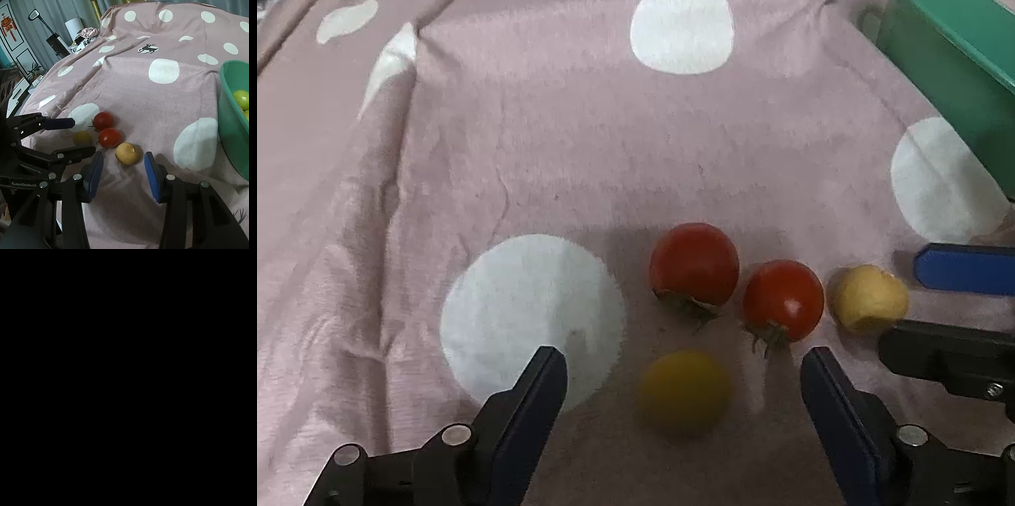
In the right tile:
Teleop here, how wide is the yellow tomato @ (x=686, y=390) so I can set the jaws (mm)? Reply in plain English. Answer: To grasp the yellow tomato @ (x=686, y=390), the gripper must open about 26 mm.
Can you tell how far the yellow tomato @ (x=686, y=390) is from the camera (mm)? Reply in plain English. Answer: The camera sees the yellow tomato @ (x=686, y=390) at a depth of 110 mm.
